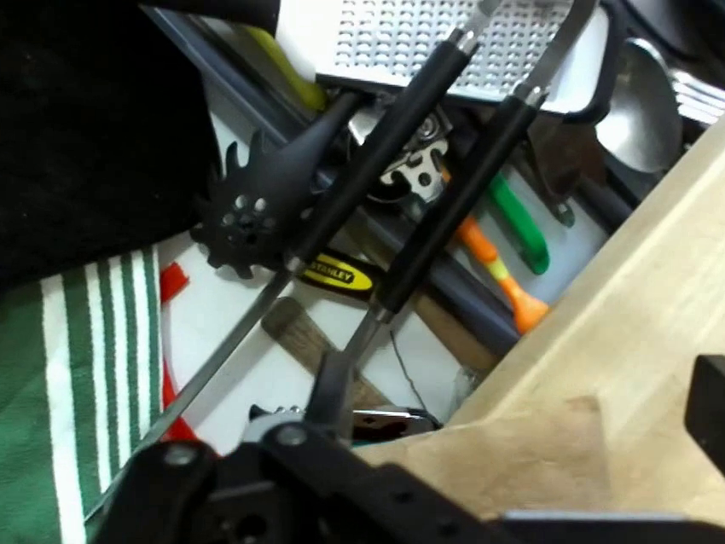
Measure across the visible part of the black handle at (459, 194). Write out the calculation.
Real size ≈ 13.9 cm
Endpoints: (381, 306), (525, 103)
Apparent size = √((525 − 381)² + (306 − 103)²) = 249 px
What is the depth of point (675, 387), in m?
0.24
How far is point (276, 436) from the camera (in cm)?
11.4
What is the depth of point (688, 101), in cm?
37.0
